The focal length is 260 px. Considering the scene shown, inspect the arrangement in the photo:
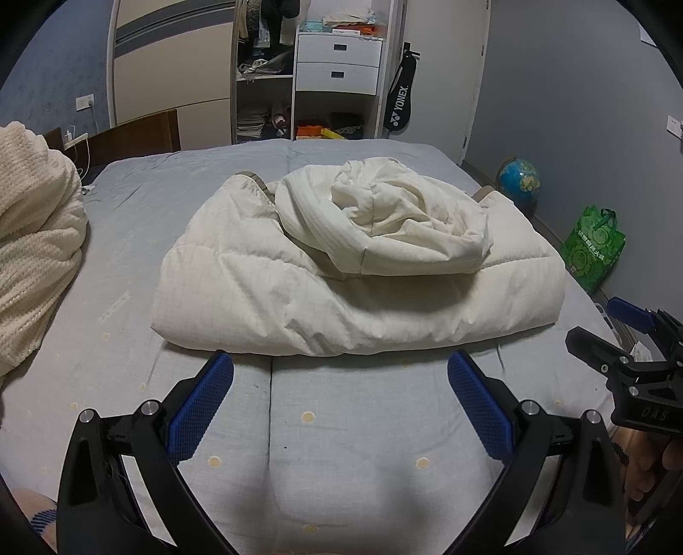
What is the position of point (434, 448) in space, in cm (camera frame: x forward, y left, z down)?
(19.3, -8.7, 15.6)

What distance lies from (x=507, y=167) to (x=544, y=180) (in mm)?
384

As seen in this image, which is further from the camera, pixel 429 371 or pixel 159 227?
pixel 159 227

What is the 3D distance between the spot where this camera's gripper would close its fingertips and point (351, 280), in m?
0.115

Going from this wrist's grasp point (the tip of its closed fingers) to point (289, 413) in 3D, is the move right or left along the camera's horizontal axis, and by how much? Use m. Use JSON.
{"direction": "left", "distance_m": 0.045}

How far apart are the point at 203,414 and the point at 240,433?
0.140 m

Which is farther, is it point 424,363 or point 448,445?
point 424,363

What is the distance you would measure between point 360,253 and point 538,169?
1.879m

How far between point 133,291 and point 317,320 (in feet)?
1.000

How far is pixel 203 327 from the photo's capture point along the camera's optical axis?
0.227 m

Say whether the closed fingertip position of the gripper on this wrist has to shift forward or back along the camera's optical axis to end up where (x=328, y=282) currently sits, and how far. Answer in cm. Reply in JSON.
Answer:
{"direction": "forward", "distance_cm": 10.6}

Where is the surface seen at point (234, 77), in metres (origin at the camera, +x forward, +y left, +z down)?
(1.054, 0.592, -1.135)

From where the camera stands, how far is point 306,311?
22.6cm

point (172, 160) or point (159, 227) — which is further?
point (172, 160)

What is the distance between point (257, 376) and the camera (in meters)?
0.228

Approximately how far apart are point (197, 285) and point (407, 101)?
205.8 cm

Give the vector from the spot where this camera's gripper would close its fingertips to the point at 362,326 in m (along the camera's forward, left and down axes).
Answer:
(0.098, -0.020, 0.007)

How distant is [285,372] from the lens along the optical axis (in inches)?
9.36

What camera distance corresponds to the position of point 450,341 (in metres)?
0.247

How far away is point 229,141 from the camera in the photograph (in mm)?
1253

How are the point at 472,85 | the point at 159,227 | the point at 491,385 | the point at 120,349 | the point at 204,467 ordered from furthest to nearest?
the point at 472,85 → the point at 159,227 → the point at 120,349 → the point at 204,467 → the point at 491,385

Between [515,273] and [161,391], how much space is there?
0.429 m

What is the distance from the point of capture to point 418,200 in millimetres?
235

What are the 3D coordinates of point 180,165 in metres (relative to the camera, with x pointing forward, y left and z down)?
(0.733, 0.562, -0.405)

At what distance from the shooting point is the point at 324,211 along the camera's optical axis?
0.209 meters

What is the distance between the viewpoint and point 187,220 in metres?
0.488

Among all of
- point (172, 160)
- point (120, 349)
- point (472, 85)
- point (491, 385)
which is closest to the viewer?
point (491, 385)
